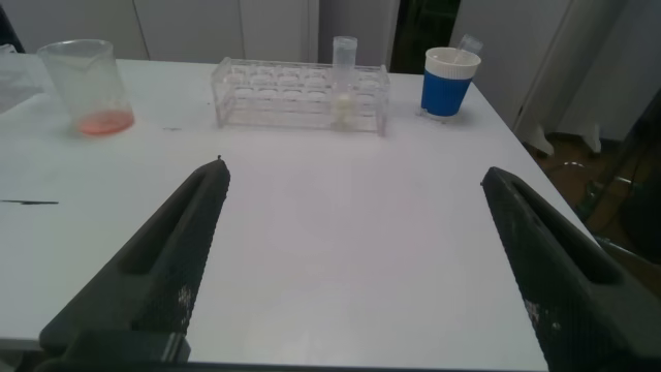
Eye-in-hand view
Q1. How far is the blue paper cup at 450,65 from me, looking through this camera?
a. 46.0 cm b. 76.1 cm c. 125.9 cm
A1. a

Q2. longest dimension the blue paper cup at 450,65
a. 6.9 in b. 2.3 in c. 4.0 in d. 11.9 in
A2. c

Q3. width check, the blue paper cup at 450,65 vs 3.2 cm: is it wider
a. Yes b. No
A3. a

